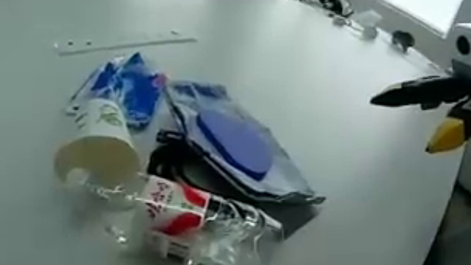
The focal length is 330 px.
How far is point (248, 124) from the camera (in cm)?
41.1
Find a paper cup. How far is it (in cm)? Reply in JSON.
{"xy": [103, 149], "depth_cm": 25.7}
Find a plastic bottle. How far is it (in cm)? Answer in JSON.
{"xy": [220, 236], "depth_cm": 23.8}
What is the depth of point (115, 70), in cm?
45.7
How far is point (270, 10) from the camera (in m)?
1.11
